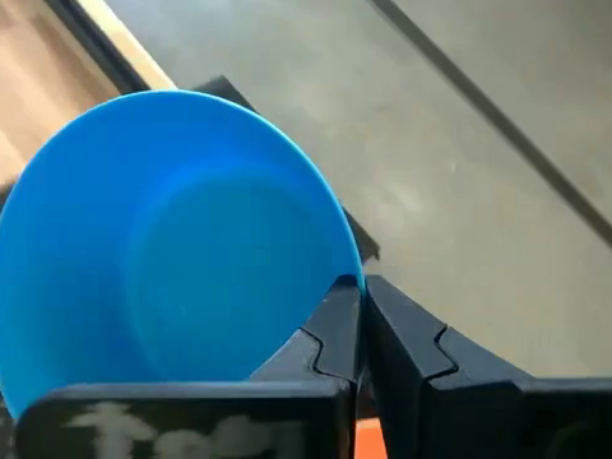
The camera sees point column 466, row 37 at a depth of 1.6 m.
Between point column 515, row 115 and point column 390, row 421, the distance is 1.7 m.
In this image, the depth of point column 551, row 86 is roughly 1.6 m.
In this image, the depth of point column 504, row 89 is roughly 1.5 m.
The scene depth at point column 515, row 115 is 1.5 m.
From the lens, point column 219, row 28 is about 1.4 m away.
